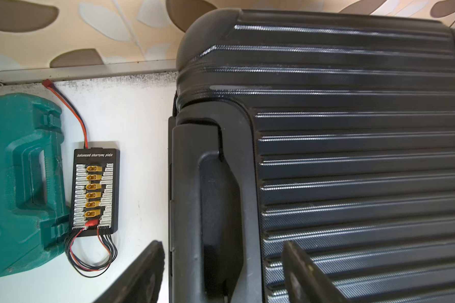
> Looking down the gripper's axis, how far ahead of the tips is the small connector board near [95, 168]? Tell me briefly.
Close to 18.6 cm.
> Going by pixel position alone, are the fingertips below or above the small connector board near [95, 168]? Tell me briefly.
In the picture, the fingertips are below the small connector board near [95, 168].
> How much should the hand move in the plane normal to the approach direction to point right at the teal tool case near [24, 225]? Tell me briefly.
Move 27.9 cm to the left and 10.6 cm down.
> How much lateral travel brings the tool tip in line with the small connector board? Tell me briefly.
Estimate: 21.8 cm to the left.
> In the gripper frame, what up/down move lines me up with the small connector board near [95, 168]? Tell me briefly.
Move 6.7 cm down.
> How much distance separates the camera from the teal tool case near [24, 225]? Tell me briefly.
Close to 23.9 cm.
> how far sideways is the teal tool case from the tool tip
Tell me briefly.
Close to 27.9 cm to the left.
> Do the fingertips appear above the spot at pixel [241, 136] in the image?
No.
